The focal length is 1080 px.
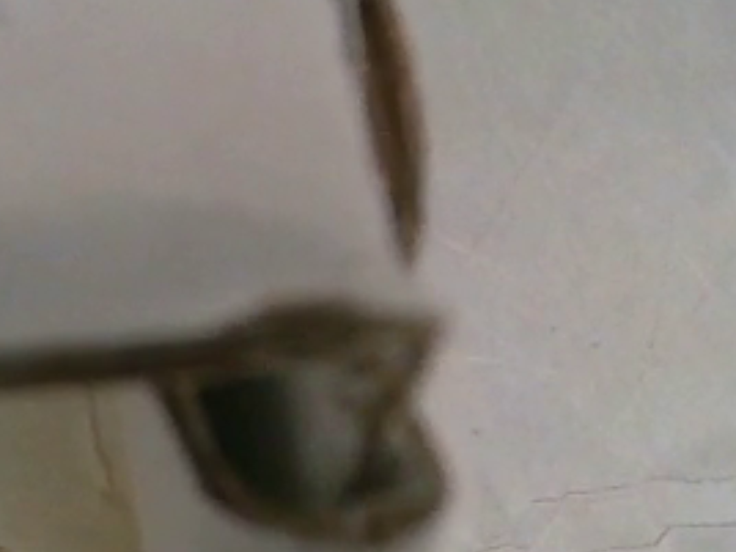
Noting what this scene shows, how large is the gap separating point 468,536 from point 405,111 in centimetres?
6.6

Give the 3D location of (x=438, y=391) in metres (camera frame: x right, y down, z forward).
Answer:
(0.010, 0.017, 0.164)

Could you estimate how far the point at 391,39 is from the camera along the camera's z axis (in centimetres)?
15.3

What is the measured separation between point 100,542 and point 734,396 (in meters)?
0.106

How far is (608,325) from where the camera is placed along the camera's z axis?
0.570ft

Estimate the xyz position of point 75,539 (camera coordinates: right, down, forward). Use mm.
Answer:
(-38, 34, 136)

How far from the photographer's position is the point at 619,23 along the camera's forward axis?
0.168 metres

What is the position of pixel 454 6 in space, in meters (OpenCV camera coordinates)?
(0.012, -0.038, 0.158)

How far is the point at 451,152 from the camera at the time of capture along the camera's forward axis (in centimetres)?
16.0

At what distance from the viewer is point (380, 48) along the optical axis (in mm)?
153

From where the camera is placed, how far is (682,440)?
0.596 ft

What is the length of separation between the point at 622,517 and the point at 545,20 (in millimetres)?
79

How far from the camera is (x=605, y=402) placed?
17.5 centimetres

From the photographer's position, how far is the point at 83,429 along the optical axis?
0.132 metres

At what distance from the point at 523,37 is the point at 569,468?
6.6 centimetres

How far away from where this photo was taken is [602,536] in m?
0.178
